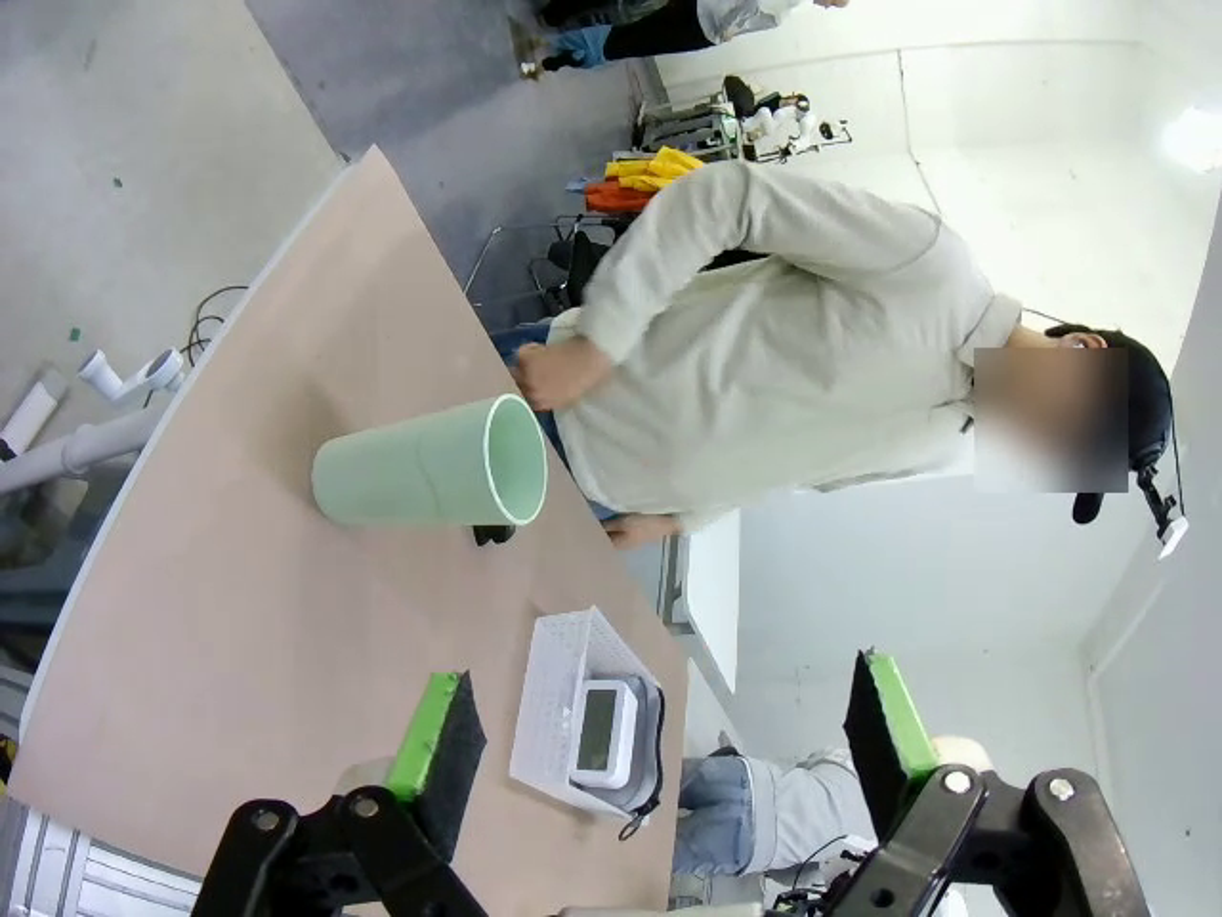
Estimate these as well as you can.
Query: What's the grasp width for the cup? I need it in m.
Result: Approx. 0.075m.
